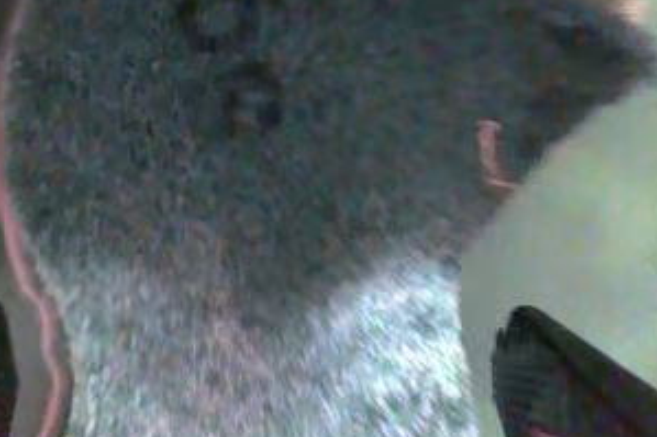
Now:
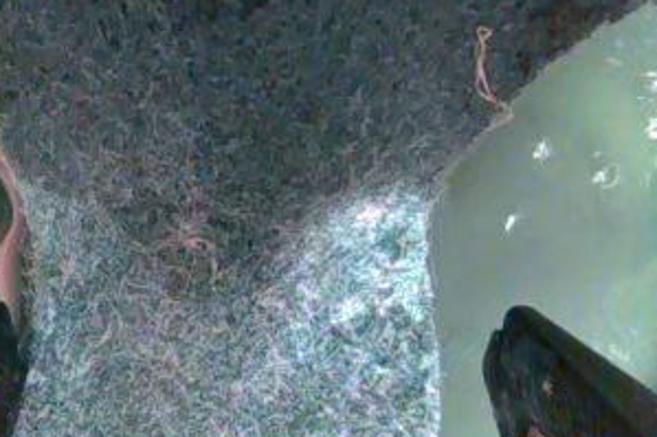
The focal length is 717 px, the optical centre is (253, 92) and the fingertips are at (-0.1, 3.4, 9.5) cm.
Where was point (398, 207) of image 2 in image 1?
[425, 289]
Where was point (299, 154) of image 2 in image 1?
[321, 250]
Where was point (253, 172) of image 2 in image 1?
[279, 269]
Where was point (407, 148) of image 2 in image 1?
[425, 234]
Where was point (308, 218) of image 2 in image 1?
[337, 307]
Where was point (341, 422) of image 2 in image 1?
out of view
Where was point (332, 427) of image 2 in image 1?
out of view
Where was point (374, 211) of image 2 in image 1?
[402, 294]
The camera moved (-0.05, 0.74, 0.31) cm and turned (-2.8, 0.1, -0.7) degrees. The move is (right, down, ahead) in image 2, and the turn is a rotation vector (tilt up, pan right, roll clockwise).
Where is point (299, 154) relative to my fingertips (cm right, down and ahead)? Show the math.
In image 1: (321, 250)
Lens distortion: small
Without the rotation = (321, 250) rotated by (2.8, -0.1, 0.7) degrees = (317, 214)
Shift in y = 214 - 154 = 60 px
Pixels from centre = 214 - 92 = 122 px
Depth = (focal length · move down - pixels from centre · move ahead) / shift = (717 · 0.74 - 122 · 0.31) / 60 = (530.58 - 37.82) / 60 = 492.76 / 60 = 8.2 cm
Right of the camera = (x - centre x) · depth / focal length = (299 - 253) · 8.2 / 717 = 0.5 cm
Down from the camera = (y - centre y) · depth / focal length = (154 - 92) · 8.2 / 717 = 0.7 cm
Offset = (right, down, depth) - fingertips = (0.5, 0.7, 8.2) - (-0.1, 3.4, 9.5) = (0.6, -2.7, -1.3) cm
If I closed now, would that point be between the fingertips? no
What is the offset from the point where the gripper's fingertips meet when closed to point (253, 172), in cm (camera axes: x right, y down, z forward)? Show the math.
In image 1: (279, 269)
Lens distortion: small
Without the rotation = (279, 269) rotated by (2.8, -0.1, 0.7) degrees = (276, 233)
Shift in y = 233 - 172 = 61 px
Pixels from centre = 233 - 92 = 141 px
Depth = (focal length · move down - pixels from centre · move ahead) / shift = (717 · 0.74 - 141 · 0.31) / 61 = (530.58 - 43.71) / 61 = 486.87 / 61 = 8.0 cm
Right of the camera = (x - centre x) · depth / focal length = (253 - 253) · 8.0 / 717 = 0.0 cm
Down from the camera = (y - centre y) · depth / focal length = (172 - 92) · 8.0 / 717 = 0.9 cm
Offset = (right, down, depth) - fingertips = (0.0, 0.9, 8.0) - (-0.1, 3.4, 9.5) = (0.1, -2.5, -1.5) cm
If I closed now, would that point be between the fingertips? no
